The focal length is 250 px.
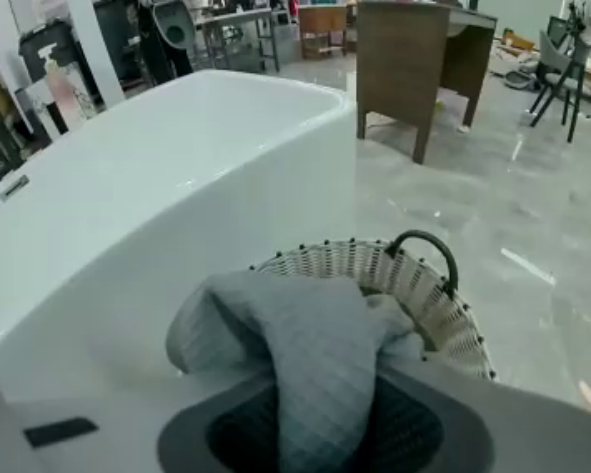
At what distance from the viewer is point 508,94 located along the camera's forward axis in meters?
1.903

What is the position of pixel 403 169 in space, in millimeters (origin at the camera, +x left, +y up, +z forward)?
(-542, 343, 1165)

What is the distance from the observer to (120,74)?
2.242 m

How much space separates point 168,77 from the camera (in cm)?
200.7

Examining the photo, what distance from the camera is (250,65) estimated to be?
2921 mm

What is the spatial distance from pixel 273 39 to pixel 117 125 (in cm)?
278.3

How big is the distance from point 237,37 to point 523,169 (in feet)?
10.711

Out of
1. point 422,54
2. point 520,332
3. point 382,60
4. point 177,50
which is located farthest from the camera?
point 177,50

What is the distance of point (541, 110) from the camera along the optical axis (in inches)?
48.83

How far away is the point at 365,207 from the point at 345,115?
0.728 meters

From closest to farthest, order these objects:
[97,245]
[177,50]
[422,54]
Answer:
[97,245]
[422,54]
[177,50]

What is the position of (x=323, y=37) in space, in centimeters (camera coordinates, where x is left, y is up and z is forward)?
(-33.9, 295.7, 311.9)

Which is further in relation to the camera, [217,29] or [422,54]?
[217,29]

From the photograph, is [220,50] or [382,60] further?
[220,50]

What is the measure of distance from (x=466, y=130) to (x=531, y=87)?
2.234 m

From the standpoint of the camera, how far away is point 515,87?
2058mm

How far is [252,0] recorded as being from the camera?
10.556ft

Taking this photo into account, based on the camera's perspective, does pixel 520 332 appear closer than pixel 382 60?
Yes

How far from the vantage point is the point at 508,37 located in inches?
91.28

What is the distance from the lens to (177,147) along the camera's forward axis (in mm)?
806

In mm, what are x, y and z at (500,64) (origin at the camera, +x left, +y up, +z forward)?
(-2932, 2566, 2495)

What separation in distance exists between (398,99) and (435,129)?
1.872ft

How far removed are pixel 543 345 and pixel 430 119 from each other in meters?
1.021
